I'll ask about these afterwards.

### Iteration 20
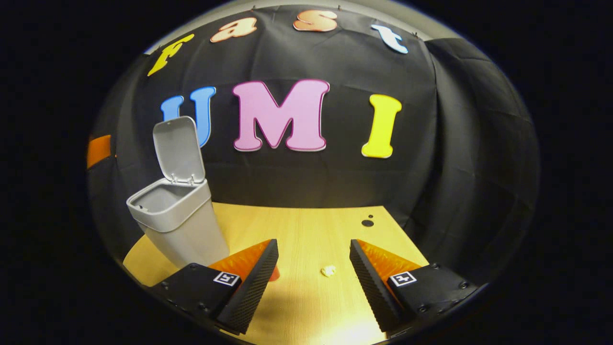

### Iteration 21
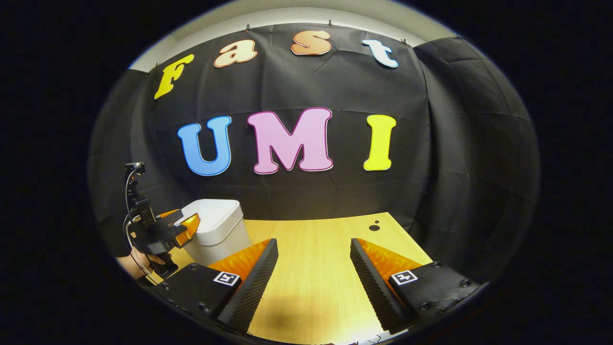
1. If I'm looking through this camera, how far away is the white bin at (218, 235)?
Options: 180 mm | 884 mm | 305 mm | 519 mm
305 mm
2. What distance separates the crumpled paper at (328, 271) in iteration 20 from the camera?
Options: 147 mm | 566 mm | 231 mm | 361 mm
361 mm
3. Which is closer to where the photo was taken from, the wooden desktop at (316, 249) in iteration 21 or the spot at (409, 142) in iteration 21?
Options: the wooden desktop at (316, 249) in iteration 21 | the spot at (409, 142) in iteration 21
the wooden desktop at (316, 249) in iteration 21
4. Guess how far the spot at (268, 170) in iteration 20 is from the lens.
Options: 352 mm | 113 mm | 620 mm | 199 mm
620 mm
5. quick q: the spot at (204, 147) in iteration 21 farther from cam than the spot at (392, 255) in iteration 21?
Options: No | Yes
Yes
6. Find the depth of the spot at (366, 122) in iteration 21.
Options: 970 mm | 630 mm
630 mm
